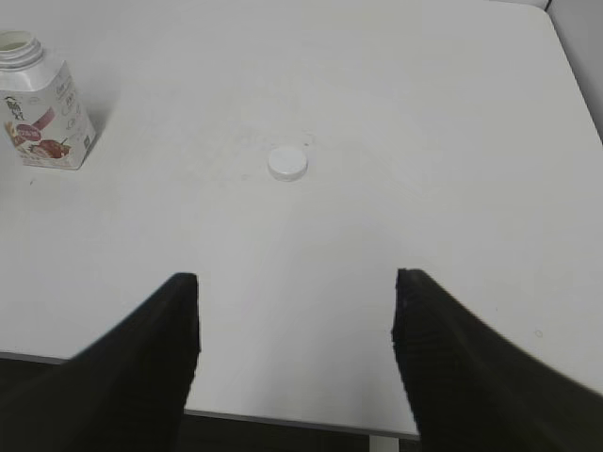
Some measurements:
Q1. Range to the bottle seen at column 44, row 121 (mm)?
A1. 380 mm.

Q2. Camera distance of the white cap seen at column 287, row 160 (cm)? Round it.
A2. 43 cm.

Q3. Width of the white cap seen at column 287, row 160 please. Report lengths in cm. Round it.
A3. 4 cm.

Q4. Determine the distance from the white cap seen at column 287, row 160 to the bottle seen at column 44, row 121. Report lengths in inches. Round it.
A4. 8 in.

